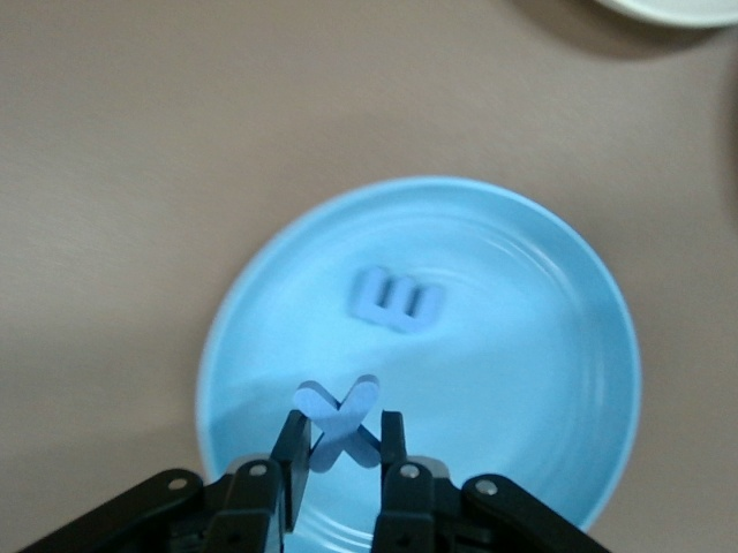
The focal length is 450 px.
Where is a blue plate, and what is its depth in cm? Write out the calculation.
Location: (513, 380)
Endpoints: (220, 312), (639, 369)
Size in the image = √((639 − 220)² + (369 − 312)²) = 423 px
Physical size ≈ 19.0 cm
Depth = focal length × physical size / size in the image = 450 × 19.0 / 423 = 20.2 cm
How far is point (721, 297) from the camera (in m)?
0.239
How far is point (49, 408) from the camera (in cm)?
19.9
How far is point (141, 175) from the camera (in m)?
0.195
